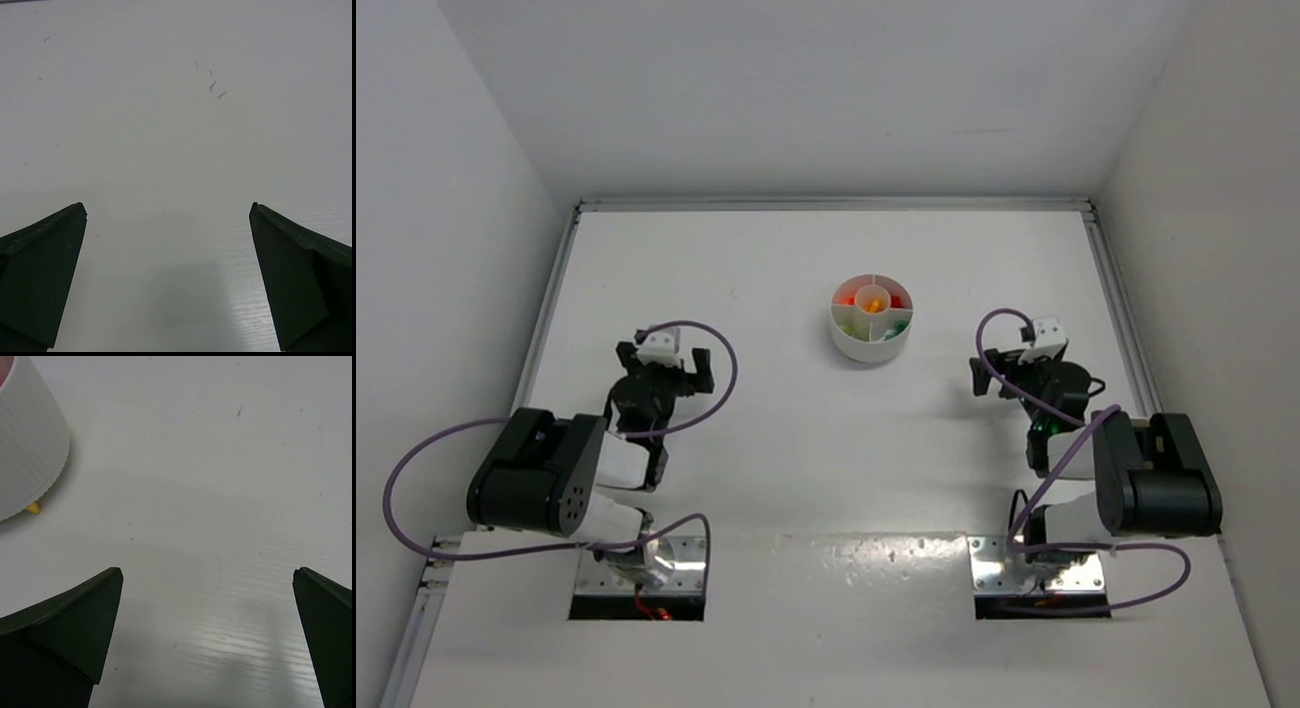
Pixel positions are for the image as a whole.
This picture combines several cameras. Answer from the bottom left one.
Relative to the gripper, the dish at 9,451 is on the left.
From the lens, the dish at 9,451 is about 190 mm away.
